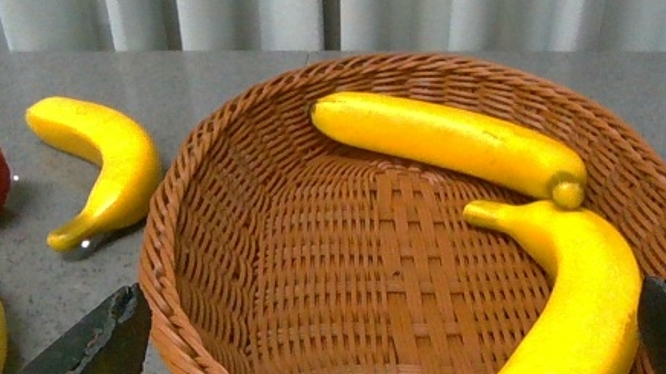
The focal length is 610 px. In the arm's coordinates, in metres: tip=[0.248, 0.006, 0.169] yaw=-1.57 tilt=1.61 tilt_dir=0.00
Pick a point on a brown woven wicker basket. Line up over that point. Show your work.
Brown woven wicker basket: pixel (336, 319)
Spot straight below the gripper: below the picture
Offset right in the picture ≈ -0.009 m
Offset up in the picture ≈ 0.147 m
Picture right, in the arm's axes = (cos(yaw), sin(yaw)) = (cos(-1.57), sin(-1.57)) = (0.001, -1.000)
Picture up, in the arm's axes = (-sin(yaw), cos(yaw)) = (1.000, 0.001)
Move = offset right * picture right + offset up * picture up = -0.009 * (0.001, -1.000) + 0.147 * (1.000, 0.001) = (0.147, 0.009) m
Target = tip + move = (0.248, 0.006) + (0.147, 0.009) = (0.395, 0.015) m
Length of the move = sqrt(0.147^2 + 0.009^2) = 0.147 m
Lined up to begin with (within 0.02 m)? 0.147 >= 0.02, so no
